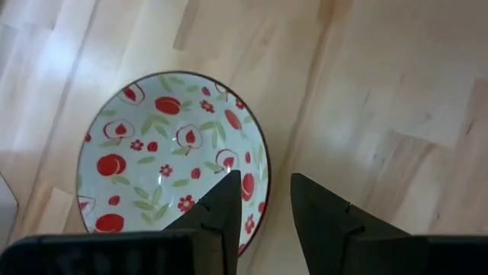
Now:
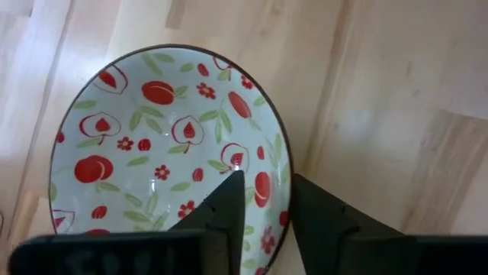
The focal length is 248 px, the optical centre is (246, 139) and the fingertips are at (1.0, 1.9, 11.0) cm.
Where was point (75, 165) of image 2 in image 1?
[98, 161]
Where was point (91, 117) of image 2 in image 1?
[112, 122]
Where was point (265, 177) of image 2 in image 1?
[250, 177]
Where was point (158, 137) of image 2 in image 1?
[165, 140]
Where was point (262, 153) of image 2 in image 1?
[249, 158]
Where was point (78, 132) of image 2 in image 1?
[102, 134]
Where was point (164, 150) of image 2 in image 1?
[168, 152]
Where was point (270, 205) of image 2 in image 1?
[253, 199]
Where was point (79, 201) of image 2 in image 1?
[99, 190]
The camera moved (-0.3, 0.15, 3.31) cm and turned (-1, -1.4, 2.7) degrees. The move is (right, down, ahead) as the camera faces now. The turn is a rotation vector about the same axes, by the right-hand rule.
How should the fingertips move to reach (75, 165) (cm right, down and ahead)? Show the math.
Match in image 1: (98, 161)
Lens distortion: small
Corrected for the turn = (98, 161) rotated by (1, 1.4, -2.7) degrees = (107, 163)
Shift in x = 107 - 75 = 32 px
Pixels from centre = 107 - 246 = -139 px
Depth = (focal length * move right - pixels from centre * move ahead) / shift = (248 * (-0.3) - (-139) * 3.31) / 32 = (-74.4 - (-460.09)) / 32 = 385.69 / 32 = 12.1 cm
Right of the camera = (x - centre x) * depth / focal length = (75 - 246) * 12.1 / 248 = -8.3 cm
Down from the camera = (y - centre y) * depth / focal length = (165 - 139) * 12.1 / 248 = 1.3 cm
Offset = (right, down, depth) - fingertips = (-8.3, 1.3, 12.1) - (1.0, 1.9, 11.0) = (-9.3, -0.6, 1.1) cm
Is that point where the fingertips would close? no
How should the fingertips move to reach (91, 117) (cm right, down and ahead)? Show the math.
Match in image 1: (112, 122)
Lens distortion: small
Corrected for the turn = (112, 122) rotated by (1, 1.4, -2.7) degrees = (119, 124)
Shift in x = 119 - 91 = 28 px
Pixels from centre = 119 - 246 = -127 px
Depth = (focal length * move right - pixels from centre * move ahead) / shift = (248 * (-0.3) - (-127) * 3.31) / 28 = (-74.4 - (-420.37)) / 28 = 345.97 / 28 = 12.4 cm
Right of the camera = (x - centre x) * depth / focal length = (91 - 246) * 12.4 / 248 = -7.8 cm
Down from the camera = (y - centre y) * depth / focal length = (117 - 139) * 12.4 / 248 = -1.1 cm
Offset = (right, down, depth) - fingertips = (-7.8, -1.1, 12.4) - (1.0, 1.9, 11.0) = (-8.8, -3.0, 1.4) cm
Is that point where the fingertips would close? no
